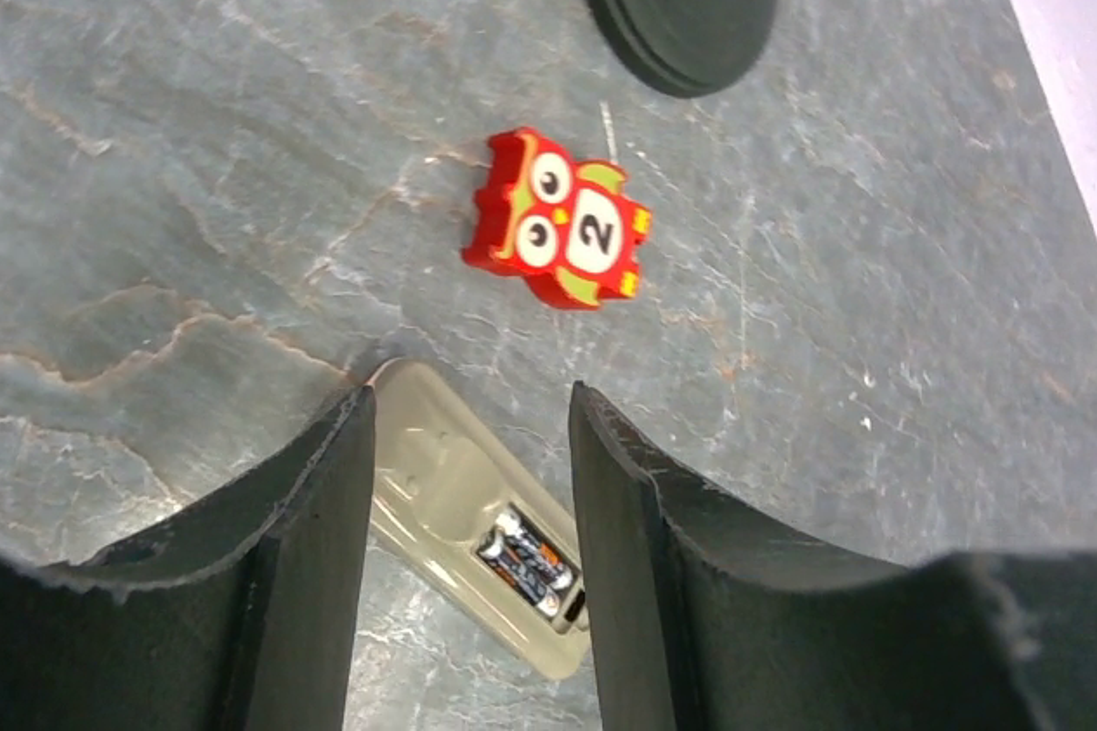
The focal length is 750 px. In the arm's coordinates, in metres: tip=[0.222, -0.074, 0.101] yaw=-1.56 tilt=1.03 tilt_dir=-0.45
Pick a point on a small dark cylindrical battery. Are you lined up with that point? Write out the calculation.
Small dark cylindrical battery: pixel (535, 553)
Going straight down, the gripper lands at: (289, 383)
Error right in the picture ≈ 0.079 m
Error up in the picture ≈ -0.061 m
Picture right, in the arm's axes = (cos(yaw), sin(yaw)) = (cos(-1.56), sin(-1.56)) = (0.011, -1.000)
Picture up, in the arm's axes = (-sin(yaw), cos(yaw)) = (1.000, 0.011)
Move = error right × picture right + error up × picture up = 0.079 × (0.011, -1.000) + (-0.061) × (1.000, 0.011) = (-0.060, -0.080) m
Goal = tip + move = (0.222, -0.074) + (-0.060, -0.080) = (0.162, -0.154) m
Distance to move = √((-0.060)² + (-0.080)²) = 0.100 m
Lined up (within 0.02 m)? 0.100 ≥ 0.02, so no
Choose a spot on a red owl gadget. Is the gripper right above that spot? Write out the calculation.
Red owl gadget: pixel (561, 228)
Going straight down, the gripper lands at: (289, 383)
Error right in the picture ≈ 0.092 m
Error up in the picture ≈ 0.051 m
Picture right, in the arm's axes = (cos(yaw), sin(yaw)) = (cos(-1.56), sin(-1.56)) = (0.011, -1.000)
Picture up, in the arm's axes = (-sin(yaw), cos(yaw)) = (1.000, 0.011)
Move = error right × picture right + error up × picture up = 0.092 × (0.011, -1.000) + 0.051 × (1.000, 0.011) = (0.052, -0.091) m
Goal = tip + move = (0.222, -0.074) + (0.052, -0.091) = (0.274, -0.165) m
Distance to move = √(0.052² + (-0.091)²) = 0.105 m
Lined up (within 0.02 m)? 0.105 ≥ 0.02, so no
